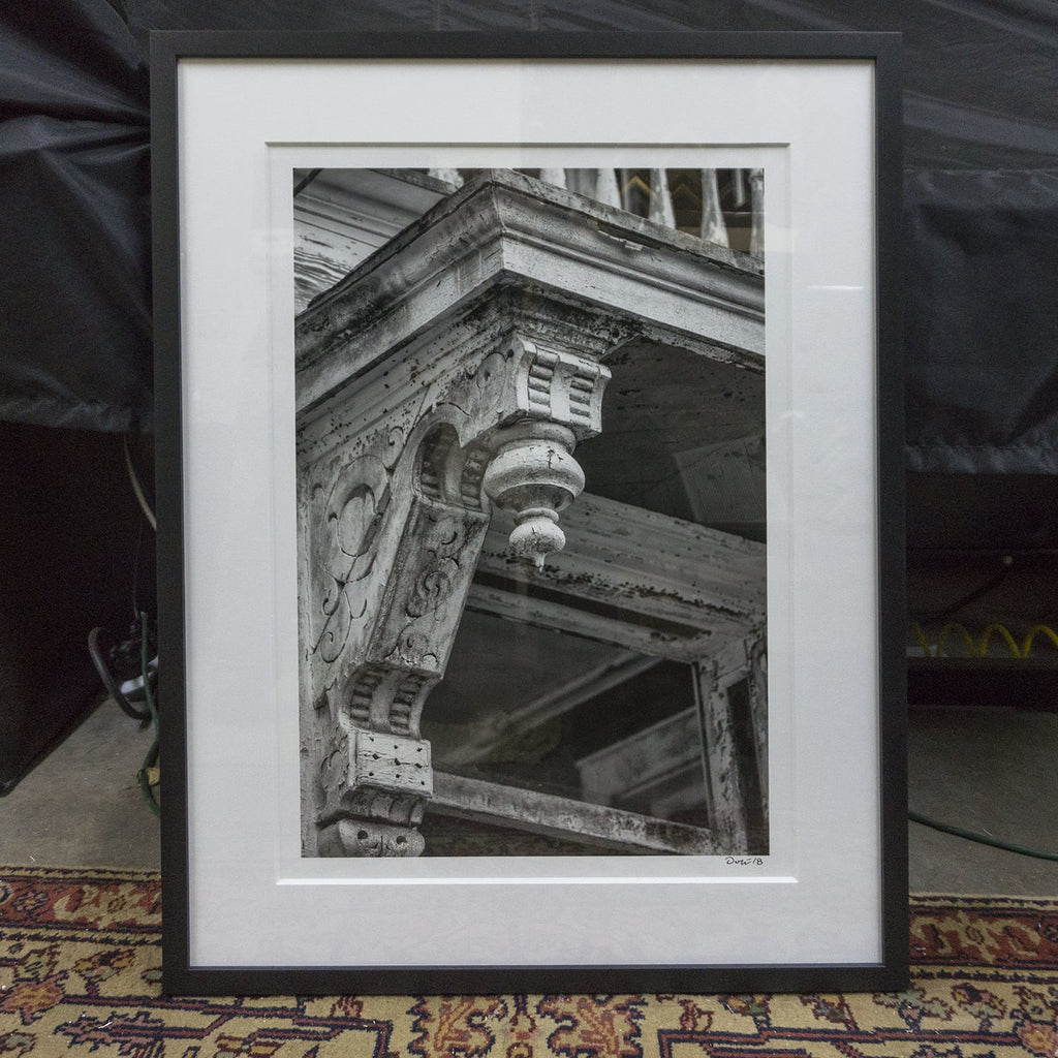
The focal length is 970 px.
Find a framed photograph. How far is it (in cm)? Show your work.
Location: (529, 515)
Edges: (515, 40), (543, 988)
Span in the image = √((543 - 515)² + (988 - 40)²) = 948 px
Physical span ≈ 76.2 cm
Depth = focal length · physical span / span in the image = 970 · 76.2 / 948 = 78.0 cm
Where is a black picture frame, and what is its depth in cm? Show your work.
Location: (188, 602)
Edges: (507, 39), (529, 987)
Span in the image = √((529 - 507)² + (987 - 39)²) = 948 px
Physical span ≈ 75.1 cm
Depth = focal length · physical span / span in the image = 970 · 75.1 / 948 = 76.8 cm
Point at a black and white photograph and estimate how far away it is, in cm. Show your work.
Location: (530, 511)
Edges: (530, 173), (535, 854)
Span in the image = √((535 - 530)² + (854 - 173)²) = 681 px
Physical span ≈ 56.3 cm
Depth = focal length · physical span / span in the image = 970 · 56.3 / 681 = 80.2 cm
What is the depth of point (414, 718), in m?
0.817
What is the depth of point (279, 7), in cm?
88.5
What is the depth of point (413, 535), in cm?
80.9
